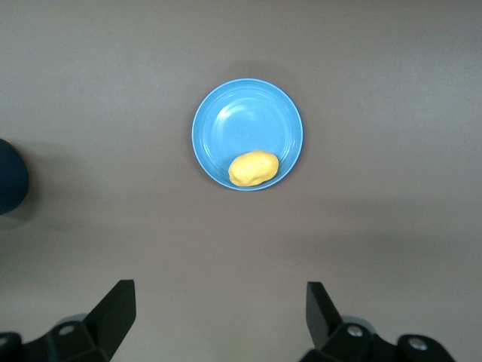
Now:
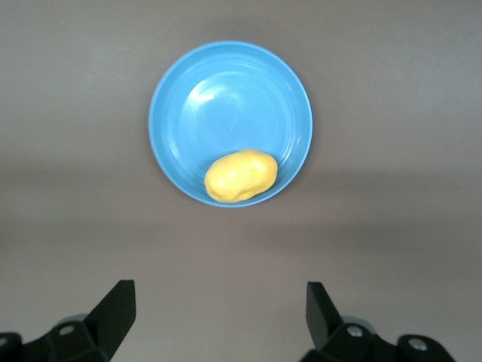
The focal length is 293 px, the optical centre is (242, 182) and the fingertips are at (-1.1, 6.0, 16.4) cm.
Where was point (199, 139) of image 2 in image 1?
[224, 142]
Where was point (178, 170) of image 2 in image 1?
[209, 163]
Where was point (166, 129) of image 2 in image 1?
[202, 135]
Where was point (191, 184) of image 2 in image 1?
[218, 174]
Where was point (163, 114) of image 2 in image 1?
[201, 124]
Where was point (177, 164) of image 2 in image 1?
[208, 159]
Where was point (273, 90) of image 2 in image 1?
[277, 111]
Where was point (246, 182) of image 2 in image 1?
[257, 171]
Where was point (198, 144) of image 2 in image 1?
[223, 146]
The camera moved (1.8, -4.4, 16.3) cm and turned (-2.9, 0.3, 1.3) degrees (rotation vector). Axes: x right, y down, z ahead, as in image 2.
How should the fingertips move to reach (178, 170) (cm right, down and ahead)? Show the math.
Same point in image 1: (209, 163)
Lens distortion: small
Without the rotation = (209, 163) rotated by (2.9, -0.3, -1.3) degrees = (207, 149)
Shift in x = 207 - 178 = 29 px
Pixels from centre = 207 - 242 = -35 px
Depth = (focal length * move right - pixels from centre * move ahead) / shift = (293 * 1.8 - (-35) * 16.3) / 29 = (527.4 - (-570.5)) / 29 = 1097.9 / 29 = 37.9 cm
Right of the camera = (x - centre x) * depth / focal length = (178 - 242) * 37.9 / 293 = -8.3 cm
Down from the camera = (y - centre y) * depth / focal length = (170 - 182) * 37.9 / 293 = -1.6 cm
Offset = (right, down, depth) - fingertips = (-8.3, -1.6, 37.9) - (-1.1, 6.0, 16.4) = (-7.2, -7.6, 21.5) cm
Is that point where the fingertips would close? no
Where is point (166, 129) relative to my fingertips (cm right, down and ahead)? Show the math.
Same point in image 1: (202, 135)
Lens distortion: small
Without the rotation = (202, 135) rotated by (2.9, -0.3, -1.3) degrees = (199, 121)
Shift in x = 199 - 166 = 33 px
Pixels from centre = 199 - 242 = -43 px
Depth = (focal length * move right - pixels from centre * move ahead) / shift = (293 * 1.8 - (-43) * 16.3) / 33 = (527.4 - (-700.9)) / 33 = 1228.3 / 33 = 37.2 cm
Right of the camera = (x - centre x) * depth / focal length = (166 - 242) * 37.2 / 293 = -9.6 cm
Down from the camera = (y - centre y) * depth / focal length = (129 - 182) * 37.2 / 293 = -6.7 cm
Offset = (right, down, depth) - fingertips = (-9.6, -6.7, 37.2) - (-1.1, 6.0, 16.4) = (-8.5, -12.7, 20.8) cm
Is that point where the fingertips would close? no
